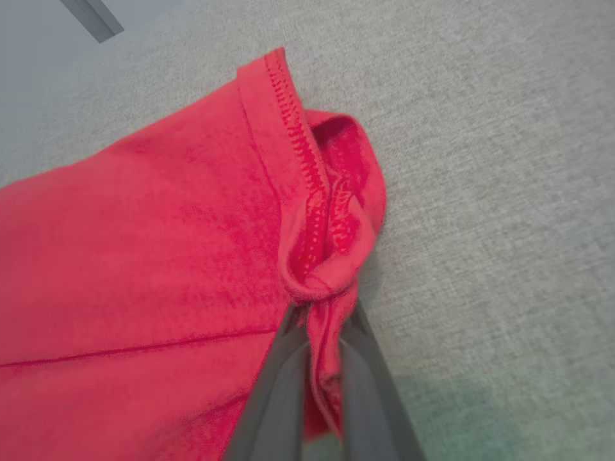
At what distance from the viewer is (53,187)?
130mm

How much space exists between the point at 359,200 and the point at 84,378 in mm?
105

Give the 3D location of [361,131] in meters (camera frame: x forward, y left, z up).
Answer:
(0.108, -0.018, 0.033)

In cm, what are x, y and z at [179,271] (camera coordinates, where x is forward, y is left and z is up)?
(10.4, 4.2, -1.4)

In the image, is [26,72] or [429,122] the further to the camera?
[26,72]

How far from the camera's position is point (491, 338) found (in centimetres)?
7.7

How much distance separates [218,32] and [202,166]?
0.113 meters

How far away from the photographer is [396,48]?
0.136 m

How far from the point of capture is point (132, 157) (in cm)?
12.8

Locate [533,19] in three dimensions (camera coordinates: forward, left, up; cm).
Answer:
(12.4, -8.9, 8.4)

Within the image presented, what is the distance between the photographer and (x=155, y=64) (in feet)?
0.627

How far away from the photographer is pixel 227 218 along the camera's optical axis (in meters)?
0.110

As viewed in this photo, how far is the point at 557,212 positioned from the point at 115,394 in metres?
0.141

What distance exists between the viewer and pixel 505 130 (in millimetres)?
103

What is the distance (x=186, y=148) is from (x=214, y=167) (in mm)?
14

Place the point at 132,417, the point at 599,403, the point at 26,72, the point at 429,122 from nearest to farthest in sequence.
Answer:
the point at 599,403 < the point at 132,417 < the point at 429,122 < the point at 26,72

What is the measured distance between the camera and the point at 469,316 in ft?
0.264

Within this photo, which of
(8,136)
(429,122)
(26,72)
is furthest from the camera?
(26,72)

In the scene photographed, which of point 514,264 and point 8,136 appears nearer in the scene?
point 514,264

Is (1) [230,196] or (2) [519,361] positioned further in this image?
(1) [230,196]

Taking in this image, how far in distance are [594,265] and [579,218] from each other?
0.046ft

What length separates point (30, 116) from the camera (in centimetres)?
21.1
